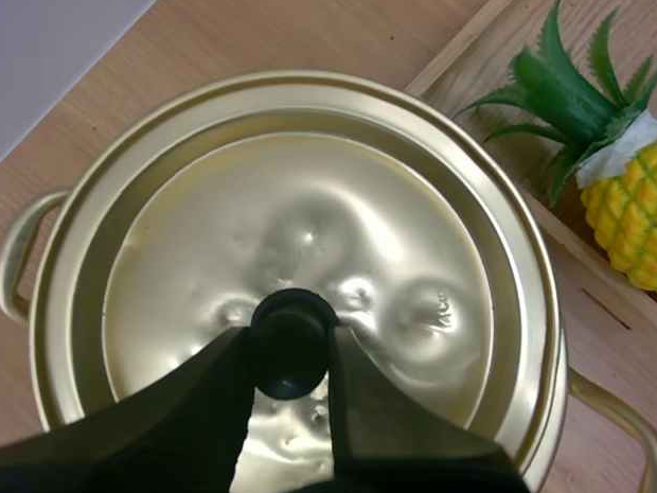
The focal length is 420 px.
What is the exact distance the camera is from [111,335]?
0.14 m

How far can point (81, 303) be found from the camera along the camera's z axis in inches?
5.38

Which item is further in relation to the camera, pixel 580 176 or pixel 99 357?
pixel 580 176

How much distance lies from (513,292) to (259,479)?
4.11 inches

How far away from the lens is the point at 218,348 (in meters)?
0.11

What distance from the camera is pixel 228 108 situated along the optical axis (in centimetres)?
13.5

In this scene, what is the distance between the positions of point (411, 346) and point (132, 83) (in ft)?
0.68

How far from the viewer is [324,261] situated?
0.461 ft

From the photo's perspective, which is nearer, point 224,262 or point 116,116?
point 224,262

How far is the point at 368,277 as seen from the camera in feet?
0.46

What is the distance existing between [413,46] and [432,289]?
0.485 ft

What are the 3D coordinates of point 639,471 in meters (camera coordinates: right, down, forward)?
(0.148, 0.107, 0.197)

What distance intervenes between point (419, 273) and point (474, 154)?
0.139 ft

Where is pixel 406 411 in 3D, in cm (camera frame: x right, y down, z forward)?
(1.3, 2.8, 7.1)

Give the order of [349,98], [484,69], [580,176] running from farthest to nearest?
[484,69] → [580,176] → [349,98]

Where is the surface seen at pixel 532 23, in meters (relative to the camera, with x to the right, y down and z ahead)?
(0.105, -0.115, 0.207)

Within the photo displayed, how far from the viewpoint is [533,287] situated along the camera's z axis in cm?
13.1

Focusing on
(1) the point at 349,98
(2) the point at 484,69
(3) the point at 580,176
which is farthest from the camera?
(2) the point at 484,69

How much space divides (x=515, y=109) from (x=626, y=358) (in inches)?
5.31

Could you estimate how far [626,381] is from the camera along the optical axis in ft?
0.66

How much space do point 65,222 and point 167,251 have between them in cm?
3.3

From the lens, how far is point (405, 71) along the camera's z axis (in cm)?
21.9

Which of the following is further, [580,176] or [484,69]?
[484,69]
